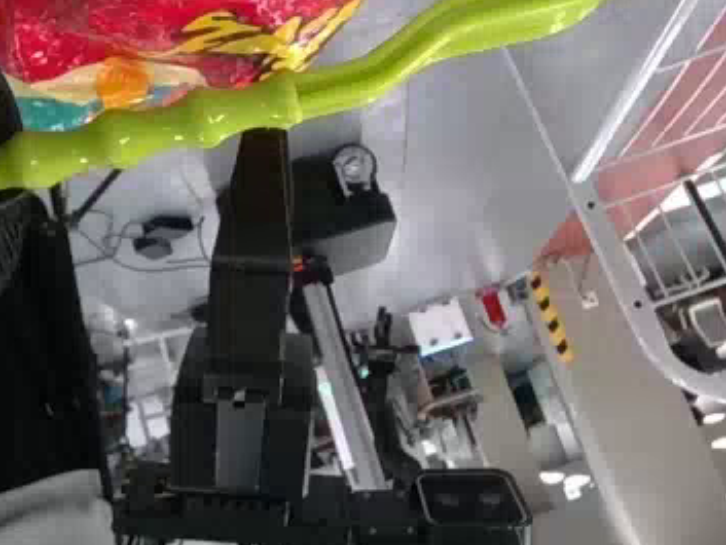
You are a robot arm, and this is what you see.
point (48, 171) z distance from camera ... 0.158 metres.
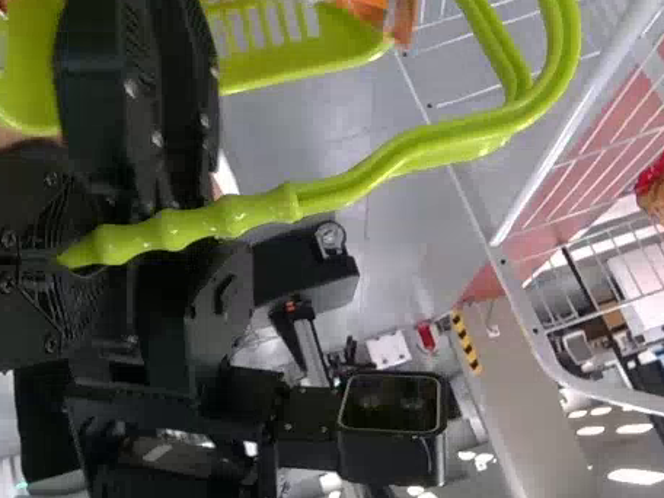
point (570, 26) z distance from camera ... 0.193 metres.
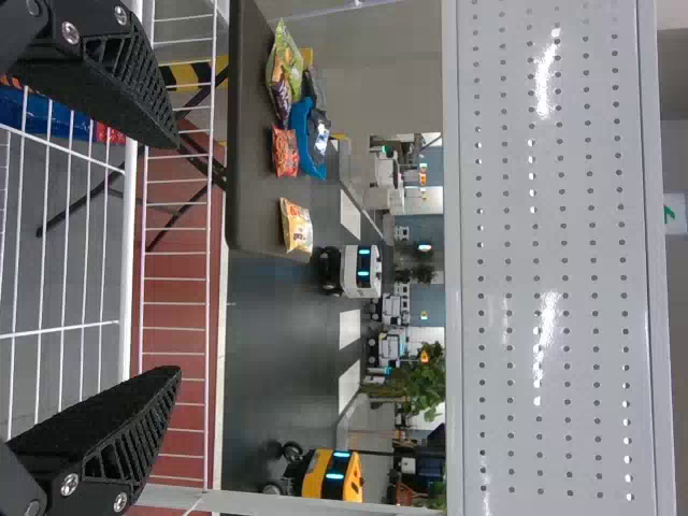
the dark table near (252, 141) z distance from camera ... 1.258 metres.
